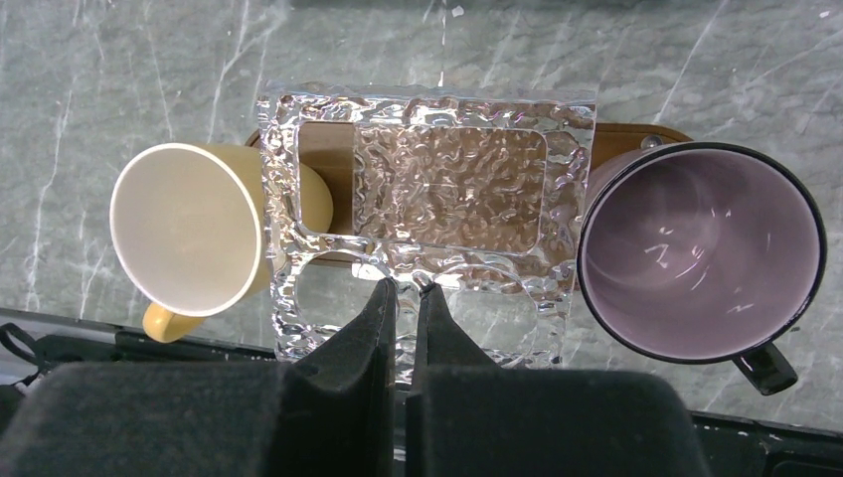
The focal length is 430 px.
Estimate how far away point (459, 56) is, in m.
0.28
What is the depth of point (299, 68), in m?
0.30
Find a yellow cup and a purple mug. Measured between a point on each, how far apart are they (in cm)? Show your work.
Yellow cup: pixel (185, 214), depth ≈ 23.4 cm
Purple mug: pixel (701, 257), depth ≈ 23.9 cm
Gap across the image ≈ 28.6 cm
Depth gap = 23.9 − 23.4 = 0.5 cm
Distance = √(gap across the image² + depth gap²) = √(28.6² + 0.5²) = 28.6 cm
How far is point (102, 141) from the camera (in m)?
0.35
